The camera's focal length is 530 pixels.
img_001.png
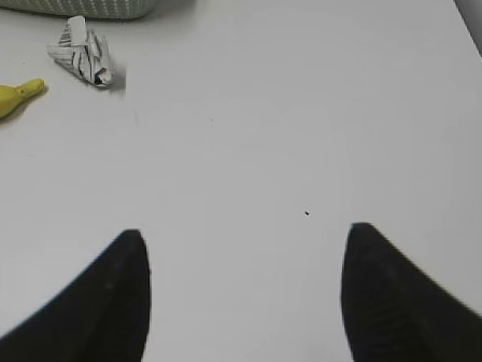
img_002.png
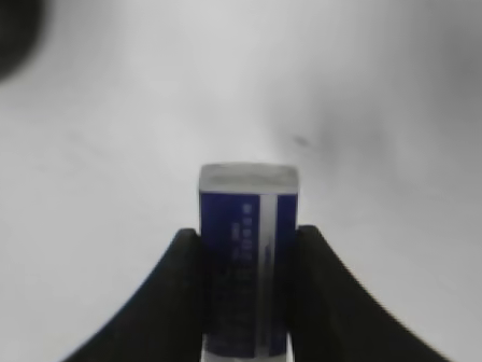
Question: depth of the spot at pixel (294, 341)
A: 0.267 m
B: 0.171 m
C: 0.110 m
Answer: C

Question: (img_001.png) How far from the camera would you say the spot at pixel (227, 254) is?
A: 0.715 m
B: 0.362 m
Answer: B

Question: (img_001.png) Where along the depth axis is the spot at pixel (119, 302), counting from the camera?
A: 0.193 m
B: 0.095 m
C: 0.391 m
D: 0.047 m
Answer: B

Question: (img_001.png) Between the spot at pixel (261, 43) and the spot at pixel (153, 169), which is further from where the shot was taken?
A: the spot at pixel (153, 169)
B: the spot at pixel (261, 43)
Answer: B

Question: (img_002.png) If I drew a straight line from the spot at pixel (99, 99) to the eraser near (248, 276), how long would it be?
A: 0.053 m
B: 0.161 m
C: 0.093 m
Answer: C

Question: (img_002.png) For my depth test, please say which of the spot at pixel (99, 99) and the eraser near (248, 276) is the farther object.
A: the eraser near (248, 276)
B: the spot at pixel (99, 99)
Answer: B

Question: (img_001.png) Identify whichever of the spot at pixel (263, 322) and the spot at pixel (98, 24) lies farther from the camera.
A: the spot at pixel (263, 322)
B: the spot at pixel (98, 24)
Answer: B

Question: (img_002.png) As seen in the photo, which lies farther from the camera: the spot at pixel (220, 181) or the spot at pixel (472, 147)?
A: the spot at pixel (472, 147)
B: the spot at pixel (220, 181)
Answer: A

